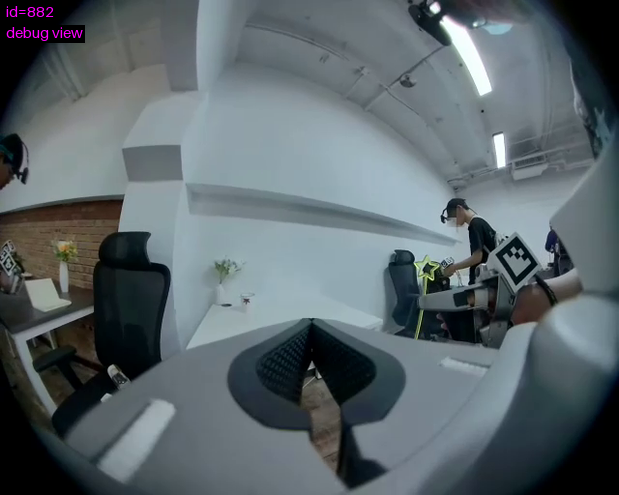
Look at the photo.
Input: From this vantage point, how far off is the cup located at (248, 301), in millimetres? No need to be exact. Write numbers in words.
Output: seven hundred millimetres
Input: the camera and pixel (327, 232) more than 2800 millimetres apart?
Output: no
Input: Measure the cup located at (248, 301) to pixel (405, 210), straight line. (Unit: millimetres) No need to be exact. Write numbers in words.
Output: one thousand seven hundred ninety-four millimetres
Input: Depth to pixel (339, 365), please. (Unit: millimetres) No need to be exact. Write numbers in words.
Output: seventy-two millimetres
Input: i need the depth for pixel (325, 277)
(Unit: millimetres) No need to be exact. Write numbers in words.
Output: one thousand one hundred seventy-six millimetres
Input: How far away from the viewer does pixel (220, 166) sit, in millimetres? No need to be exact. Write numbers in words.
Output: seven hundred fifty-seven millimetres
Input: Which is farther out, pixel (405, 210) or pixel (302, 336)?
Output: pixel (405, 210)
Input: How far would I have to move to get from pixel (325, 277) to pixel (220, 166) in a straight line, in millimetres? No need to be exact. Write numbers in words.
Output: one thousand ninety-seven millimetres
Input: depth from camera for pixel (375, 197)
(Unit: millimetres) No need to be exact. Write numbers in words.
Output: one thousand two hundred eighty-six millimetres
